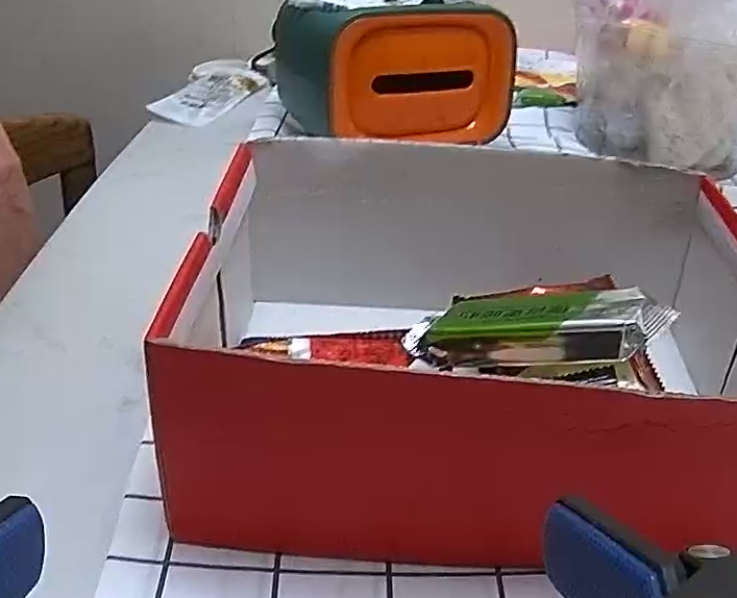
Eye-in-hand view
pixel of the white table - (x=54, y=332)
snack packets position in the image - (x=523, y=338)
the surface at (x=490, y=359) or the orange-faced holder in front - The surface at (x=490, y=359).
